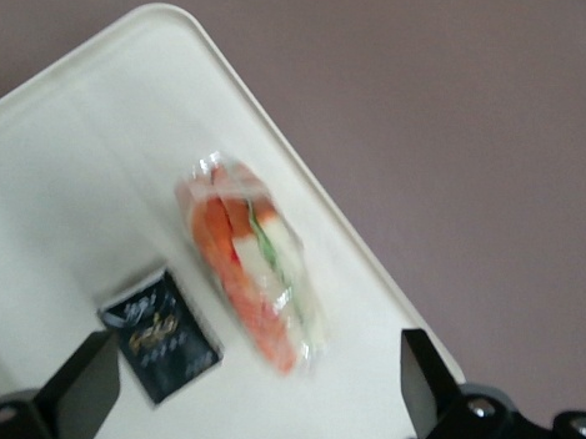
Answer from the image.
Width-wise, the small black packet at (163, 334) comes in at 50 mm.
The longest side of the small black packet at (163, 334) is approximately 72 mm.
The distance from the camera to the small black packet at (163, 334) comes out to 310 mm.
